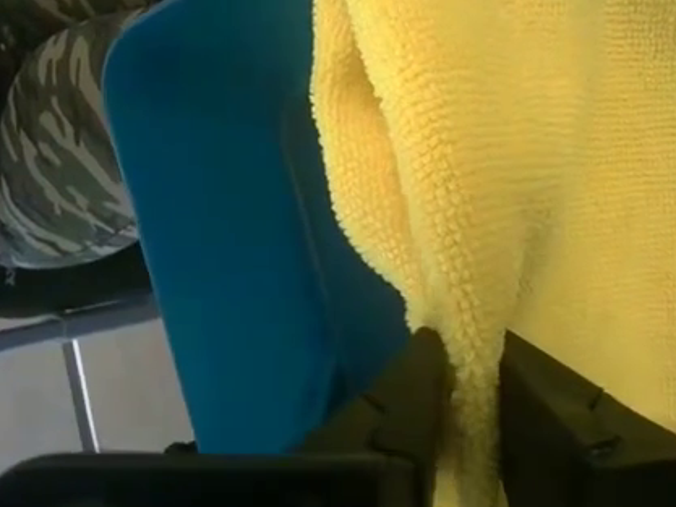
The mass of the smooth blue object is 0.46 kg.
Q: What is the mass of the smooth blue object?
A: 0.46 kg
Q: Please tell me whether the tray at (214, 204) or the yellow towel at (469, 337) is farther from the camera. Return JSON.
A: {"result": "tray"}
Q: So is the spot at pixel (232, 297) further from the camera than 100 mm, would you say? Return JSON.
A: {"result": true}
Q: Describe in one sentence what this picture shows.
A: A dark gripper is pinching a fluffy yellow towel over a smooth blue object, with camouflage-patterned fabric and a pale floor in the background.
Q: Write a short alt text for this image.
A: Close-up of a gripper holding a yellow towel beside a blue surface.
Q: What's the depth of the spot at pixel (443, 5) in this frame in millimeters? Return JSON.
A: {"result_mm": 93}
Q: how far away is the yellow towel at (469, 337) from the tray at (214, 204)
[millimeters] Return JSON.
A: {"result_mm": 108}
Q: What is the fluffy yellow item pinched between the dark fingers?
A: A towel
